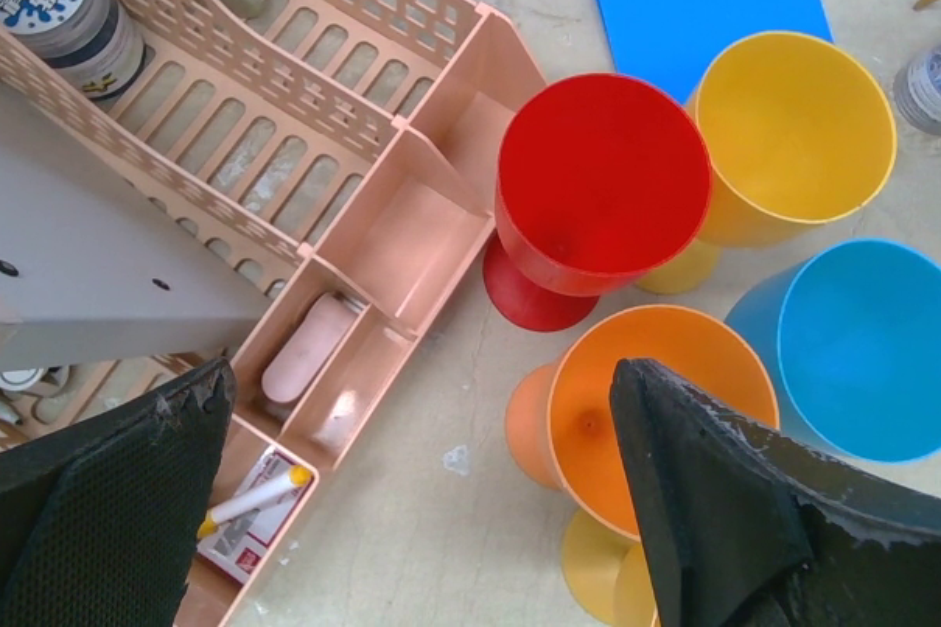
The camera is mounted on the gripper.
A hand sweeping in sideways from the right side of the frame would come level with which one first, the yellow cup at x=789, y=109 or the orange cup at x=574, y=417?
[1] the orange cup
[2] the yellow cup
[2] the yellow cup

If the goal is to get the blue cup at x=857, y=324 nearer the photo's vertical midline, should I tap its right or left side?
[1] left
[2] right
[2] right

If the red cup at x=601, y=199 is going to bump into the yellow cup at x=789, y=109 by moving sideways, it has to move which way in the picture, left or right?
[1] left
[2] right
[2] right

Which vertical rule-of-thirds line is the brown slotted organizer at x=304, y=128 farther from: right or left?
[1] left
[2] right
[2] right

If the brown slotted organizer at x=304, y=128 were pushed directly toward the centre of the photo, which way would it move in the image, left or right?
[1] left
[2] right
[2] right

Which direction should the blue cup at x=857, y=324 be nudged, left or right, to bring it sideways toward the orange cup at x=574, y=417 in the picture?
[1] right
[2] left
[2] left

